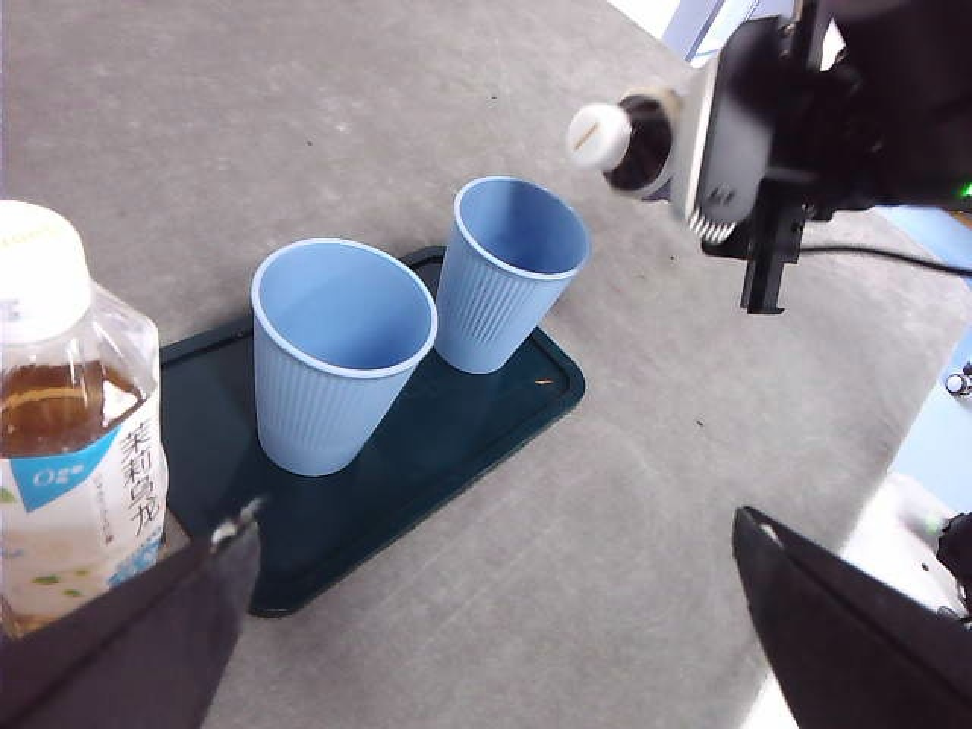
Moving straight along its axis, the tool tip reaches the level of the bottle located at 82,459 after 5.4 centimetres.
